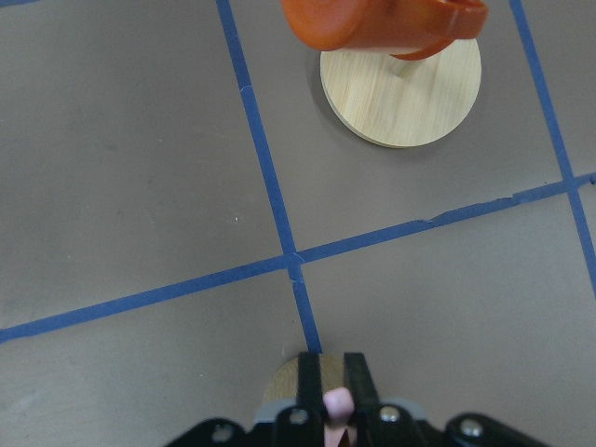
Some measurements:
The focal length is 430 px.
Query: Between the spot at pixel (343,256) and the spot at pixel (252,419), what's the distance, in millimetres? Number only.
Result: 137
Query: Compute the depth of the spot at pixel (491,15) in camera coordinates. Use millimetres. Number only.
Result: 353
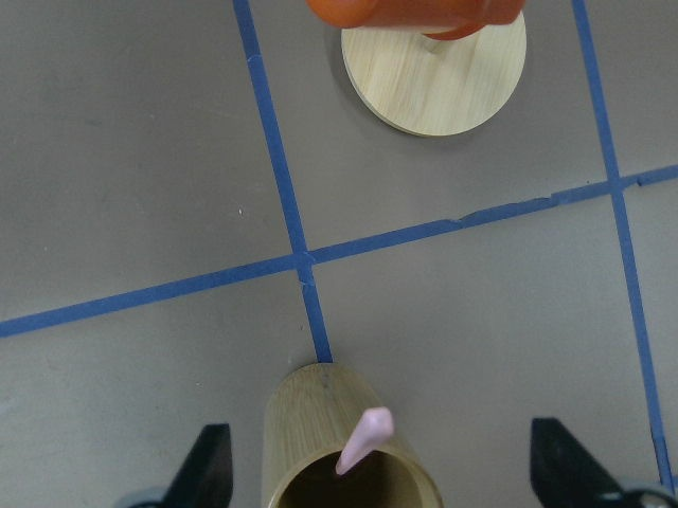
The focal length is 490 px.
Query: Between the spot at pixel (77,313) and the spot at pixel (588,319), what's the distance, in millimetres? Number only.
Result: 354
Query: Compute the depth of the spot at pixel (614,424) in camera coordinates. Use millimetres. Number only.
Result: 372
